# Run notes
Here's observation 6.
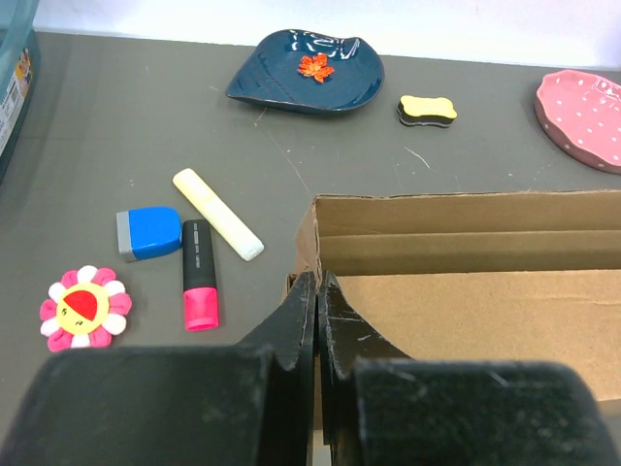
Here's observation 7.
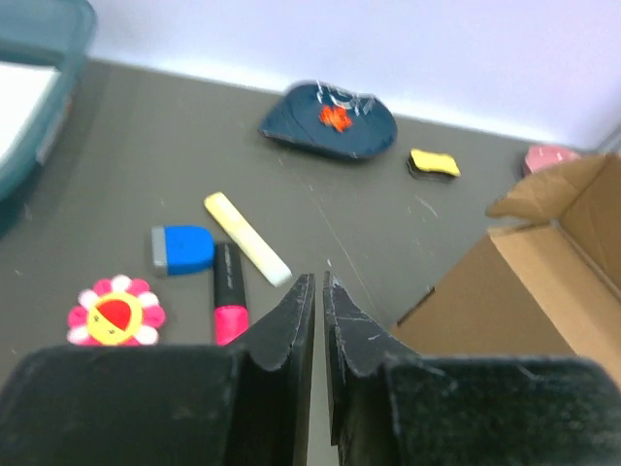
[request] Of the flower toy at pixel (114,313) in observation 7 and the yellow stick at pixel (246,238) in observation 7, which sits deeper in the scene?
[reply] The yellow stick.
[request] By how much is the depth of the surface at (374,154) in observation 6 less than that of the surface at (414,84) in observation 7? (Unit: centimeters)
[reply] 16.3 centimetres.
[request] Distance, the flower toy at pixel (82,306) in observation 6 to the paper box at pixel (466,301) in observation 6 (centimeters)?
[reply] Around 28.0 centimetres.
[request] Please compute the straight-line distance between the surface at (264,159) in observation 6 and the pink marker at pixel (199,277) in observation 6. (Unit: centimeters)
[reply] Around 16.1 centimetres.
